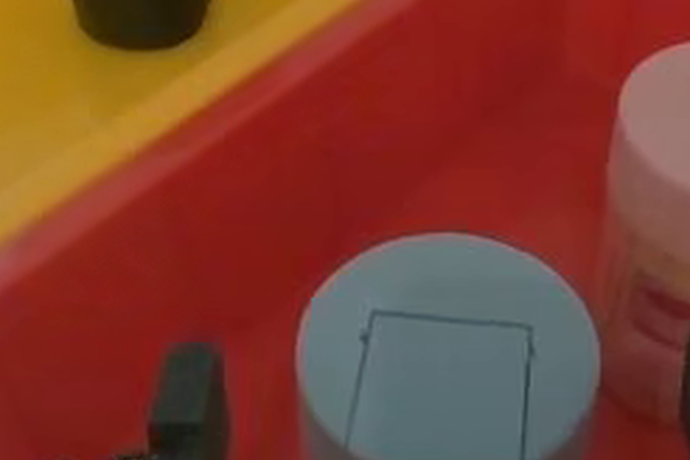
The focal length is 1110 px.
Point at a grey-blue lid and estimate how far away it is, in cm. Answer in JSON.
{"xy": [447, 354], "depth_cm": 15.5}
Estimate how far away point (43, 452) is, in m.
0.22
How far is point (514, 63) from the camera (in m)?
0.30
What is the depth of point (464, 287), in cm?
16.2
